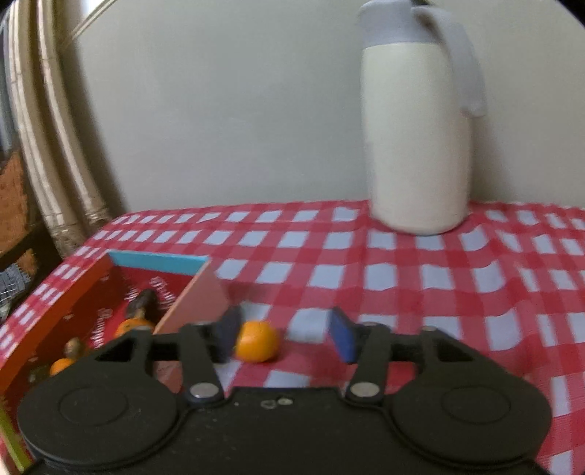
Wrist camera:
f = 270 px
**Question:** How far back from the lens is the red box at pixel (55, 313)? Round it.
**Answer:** 21 cm

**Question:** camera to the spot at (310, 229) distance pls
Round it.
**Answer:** 35 cm

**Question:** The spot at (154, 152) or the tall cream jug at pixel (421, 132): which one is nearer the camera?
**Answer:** the tall cream jug at pixel (421, 132)

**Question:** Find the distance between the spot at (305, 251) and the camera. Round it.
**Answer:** 31 cm

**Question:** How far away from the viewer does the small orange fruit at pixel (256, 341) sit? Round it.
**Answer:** 19 cm

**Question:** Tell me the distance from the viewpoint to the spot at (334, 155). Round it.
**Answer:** 40 cm

